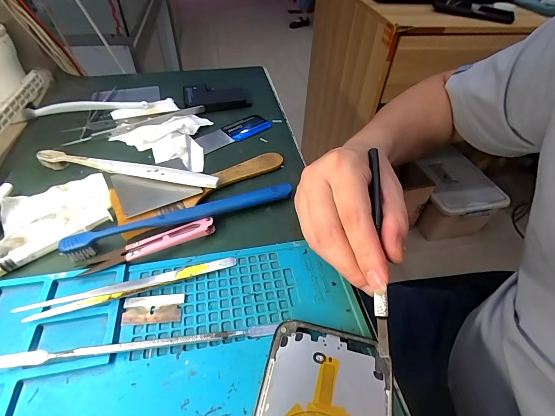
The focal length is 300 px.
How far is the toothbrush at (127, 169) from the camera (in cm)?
29.1
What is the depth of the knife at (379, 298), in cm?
20.0
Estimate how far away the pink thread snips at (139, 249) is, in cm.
23.5
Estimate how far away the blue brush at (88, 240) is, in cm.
25.2
